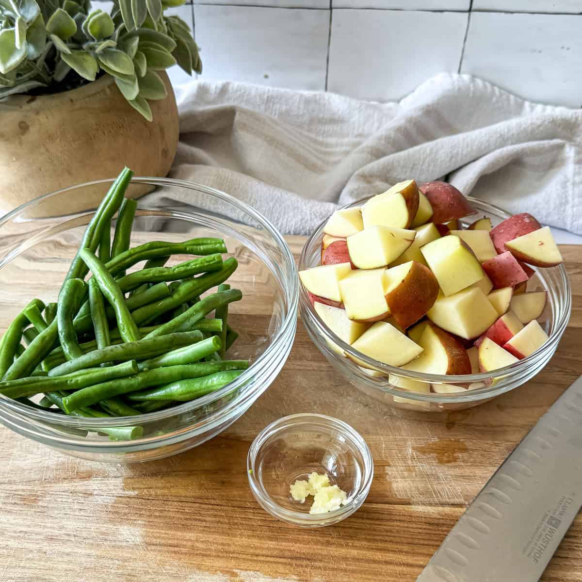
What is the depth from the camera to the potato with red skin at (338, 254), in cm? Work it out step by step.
Edge pixels: (321, 262), (351, 262)
Actual span parallel to the image plane ≈ 2.0 cm
Span in pixels = 351 − 321 = 30 px
Focal length ≈ 670 px
Depth = focal length × actual span ÷ span in pixels = 670 × 2.0 ÷ 30 = 44.7 cm
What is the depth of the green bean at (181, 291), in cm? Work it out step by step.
Edge pixels: (135, 320), (237, 263)
Actual span parallel to the image plane ≈ 7.4 cm
Span in pixels = √((237 − 135)² + (320 − 263)²) = 117 px
Depth = focal length × actual span ÷ span in pixels = 670 × 7.4 ÷ 117 = 42.4 cm
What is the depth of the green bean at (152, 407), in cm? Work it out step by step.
Edge pixels: (135, 406), (172, 406)
Actual span parallel to the image plane ≈ 2.1 cm
Span in pixels = 172 − 135 = 37 px
Depth = focal length × actual span ÷ span in pixels = 670 × 2.1 ÷ 37 = 38.0 cm
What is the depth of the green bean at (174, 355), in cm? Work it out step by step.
Edge pixels: (139, 368), (220, 340)
Actual span parallel to the image plane ≈ 4.8 cm
Span in pixels = √((220 − 139)² + (368 − 340)²) = 86 px
Depth = focal length × actual span ÷ span in pixels = 670 × 4.8 ÷ 86 = 37.4 cm
